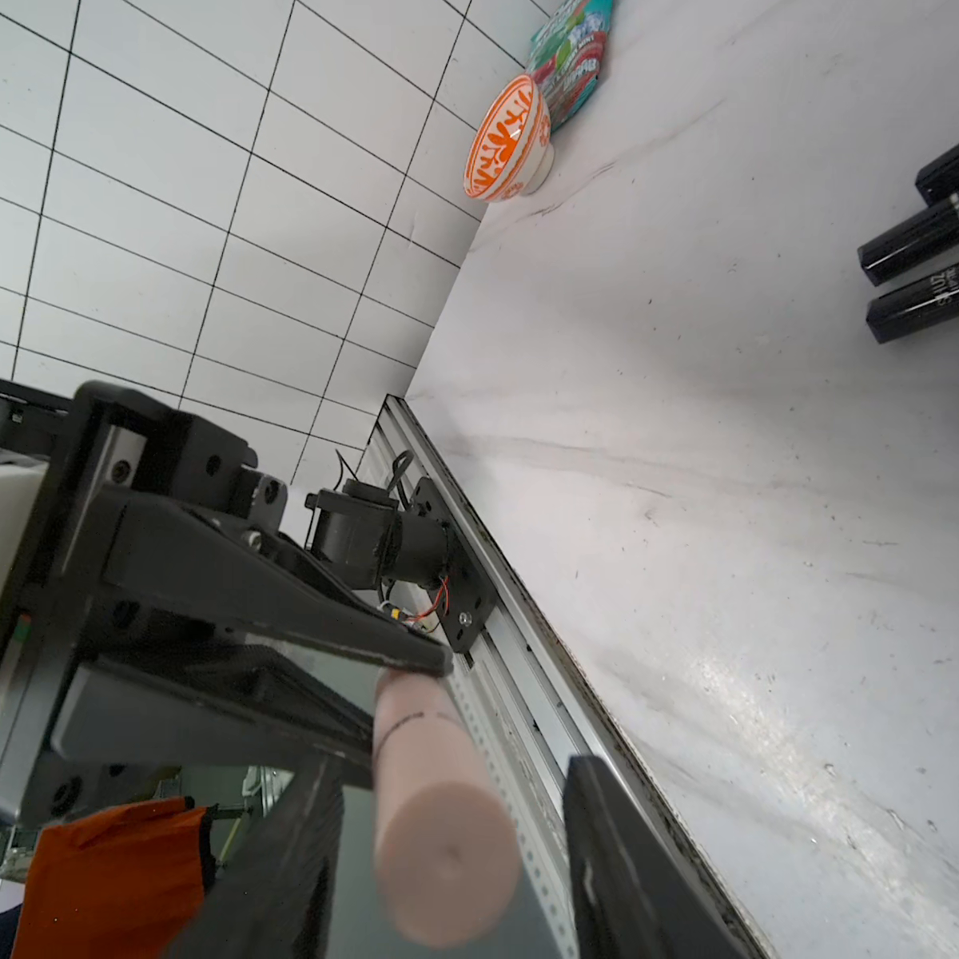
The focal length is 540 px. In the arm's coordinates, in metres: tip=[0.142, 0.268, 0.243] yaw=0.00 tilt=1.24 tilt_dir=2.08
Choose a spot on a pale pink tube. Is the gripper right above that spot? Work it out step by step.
Pale pink tube: pixel (448, 853)
Going straight down, the gripper lands at: (931, 802)
Error right in the image ≈ 0.025 m (as if seen from straight overhead; perspective puts the point's pixel left of the landing spot)
Error up in the image ≈ -0.007 m
Image right, in the arm's axes = (cos(yaw), sin(yaw)) = (cos(0.00), sin(0.00)) = (1.000, 0.000)
Image up, in the arm's axes = (-sin(yaw), cos(yaw)) = (0.000, 1.000)
Move = error right · image right + error up · image up = 0.025 · (1.000, 0.000) + (-0.007) · (0.000, 1.000) = (0.025, -0.007) m
New position = tip + move = (0.142, 0.268) + (0.025, -0.007) = (0.167, 0.261) m
Length of the move = √(0.025² + (-0.007)²) = 0.026 m
Lined up (within 0.02 m)? 0.026 ≥ 0.02, so no
